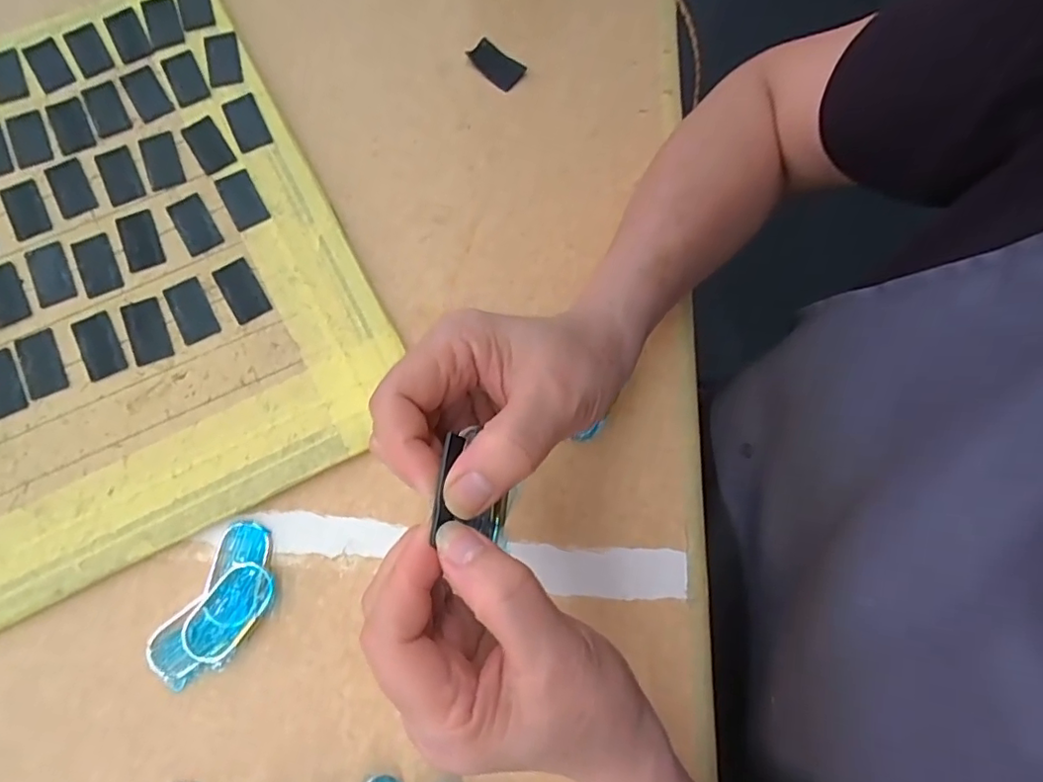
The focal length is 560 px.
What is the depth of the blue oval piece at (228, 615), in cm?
31.9
